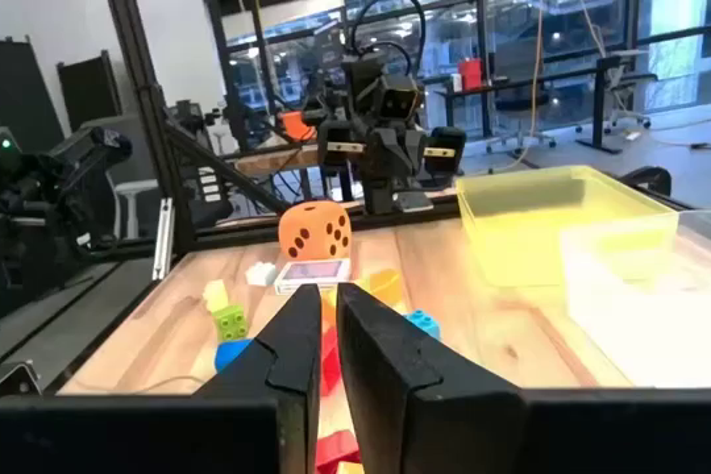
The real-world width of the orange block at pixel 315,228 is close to 10.8 cm.
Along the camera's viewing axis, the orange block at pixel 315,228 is 60.5 cm out.
